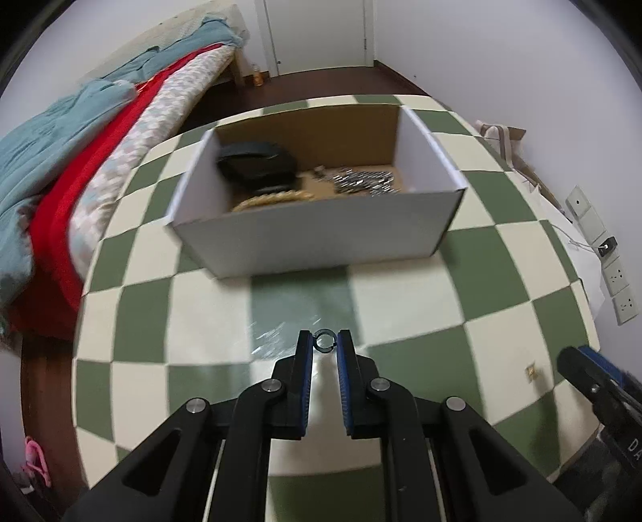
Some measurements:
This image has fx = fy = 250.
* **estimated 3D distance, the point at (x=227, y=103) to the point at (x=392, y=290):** 191.3 cm
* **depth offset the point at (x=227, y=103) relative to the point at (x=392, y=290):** 123.3 cm
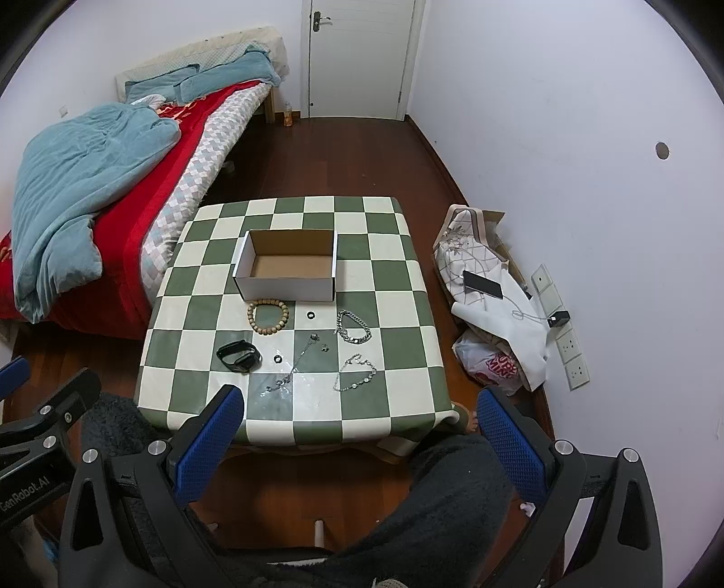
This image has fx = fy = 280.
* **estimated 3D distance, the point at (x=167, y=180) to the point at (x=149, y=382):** 63.7 cm
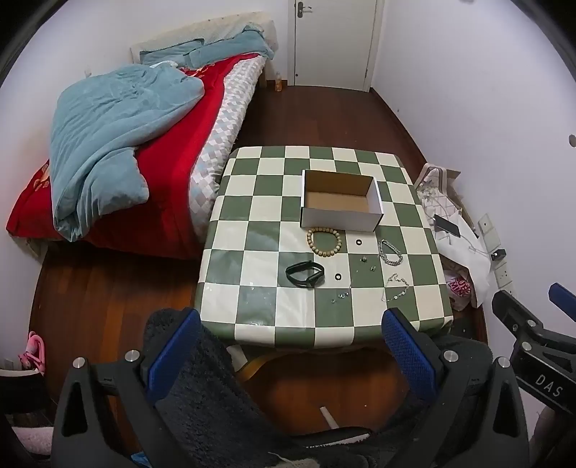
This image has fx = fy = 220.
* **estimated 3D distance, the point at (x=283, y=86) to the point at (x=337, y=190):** 216.3 cm
